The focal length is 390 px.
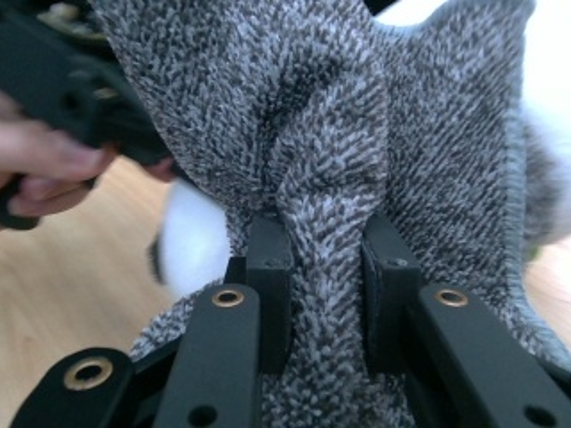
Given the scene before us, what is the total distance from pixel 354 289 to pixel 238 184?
3.5 centimetres

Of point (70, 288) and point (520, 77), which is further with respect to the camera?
point (70, 288)

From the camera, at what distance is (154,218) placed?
0.33 meters

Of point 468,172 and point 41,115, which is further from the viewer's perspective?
point 41,115

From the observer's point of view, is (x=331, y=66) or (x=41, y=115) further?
(x=41, y=115)

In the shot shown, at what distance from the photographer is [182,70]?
0.251 feet

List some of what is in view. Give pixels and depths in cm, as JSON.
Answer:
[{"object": "grey garment", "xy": [327, 179], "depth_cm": 7.7}]

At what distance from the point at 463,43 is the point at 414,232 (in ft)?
0.15

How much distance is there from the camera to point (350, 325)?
77mm

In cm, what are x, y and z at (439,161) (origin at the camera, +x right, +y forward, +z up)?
(3.8, 9.4, 1.3)

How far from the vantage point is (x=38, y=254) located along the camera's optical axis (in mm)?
308

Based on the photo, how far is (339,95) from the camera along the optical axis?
76 millimetres

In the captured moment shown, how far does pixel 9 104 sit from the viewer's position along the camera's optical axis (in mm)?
154

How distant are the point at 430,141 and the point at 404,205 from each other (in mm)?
17

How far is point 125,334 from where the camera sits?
25.7cm

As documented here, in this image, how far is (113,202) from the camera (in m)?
0.35

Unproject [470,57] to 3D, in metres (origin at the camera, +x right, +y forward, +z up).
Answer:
(0.043, 0.090, 0.037)

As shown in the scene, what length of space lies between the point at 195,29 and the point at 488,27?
0.217 ft
